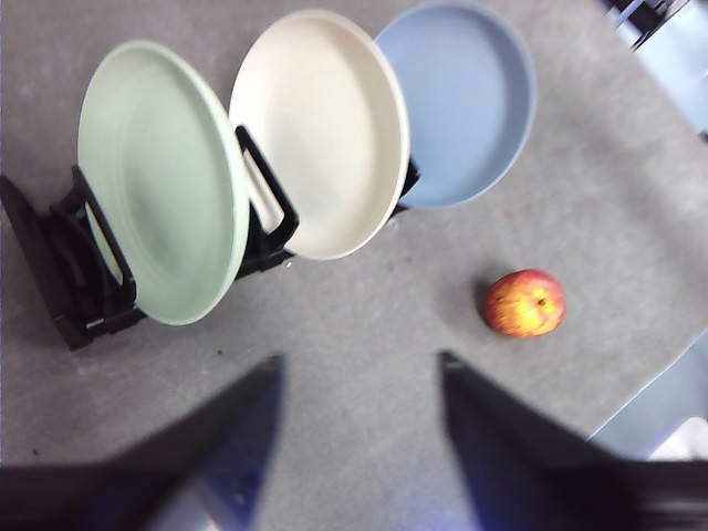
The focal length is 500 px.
(1) How wide does the hand have to open to take the apple at <524, 303>?
Solution: 3.1in
(2) Which is further into the scene, the pale green plate at <160, 160> or the blue plate at <462, 66>?
Solution: the blue plate
(3) how far away is the apple at <524, 303> from the camera in this shot
Solution: 19.8in
(4) I need the actual distance from the pale green plate at <160, 160> to the apple at <524, 303>, not the on-screen one.
Solution: 14.1in
